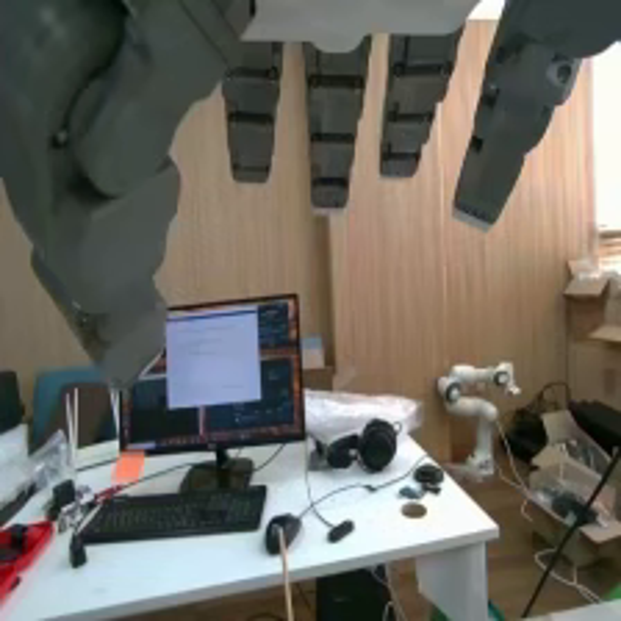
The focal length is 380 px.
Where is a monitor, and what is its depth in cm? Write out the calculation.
Position in the image: (228, 372)
Edge pixels: (123, 398), (300, 388)
Size in pixels = √((300 − 123)² + (398 − 388)²) = 177 px
Actual size ≈ 51.9 cm
Distance from the camera = focal length × actual size ÷ size in pixels = 380 × 51.9 ÷ 177 = 111.4 cm
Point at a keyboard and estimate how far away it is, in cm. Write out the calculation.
Position in the image: (162, 517)
Edge pixels: (89, 522), (263, 508)
Size in pixels = √((263 − 89)² + (522 − 508)²) = 175 px
Actual size ≈ 43.8 cm
Distance from the camera = focal length × actual size ÷ size in pixels = 380 × 43.8 ÷ 175 = 95.1 cm
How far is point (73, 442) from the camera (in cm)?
124.6
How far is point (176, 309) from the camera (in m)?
1.125
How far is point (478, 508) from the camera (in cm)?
87.4
